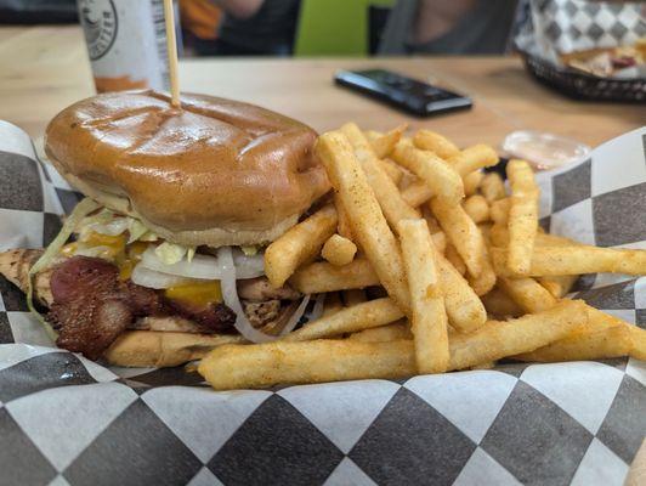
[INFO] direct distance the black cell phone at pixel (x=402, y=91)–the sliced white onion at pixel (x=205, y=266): 32.5 centimeters
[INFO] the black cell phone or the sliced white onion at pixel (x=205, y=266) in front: The sliced white onion
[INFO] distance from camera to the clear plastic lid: 57.2 centimeters
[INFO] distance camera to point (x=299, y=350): 34.2 centimeters
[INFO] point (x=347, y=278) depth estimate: 38.4 centimeters
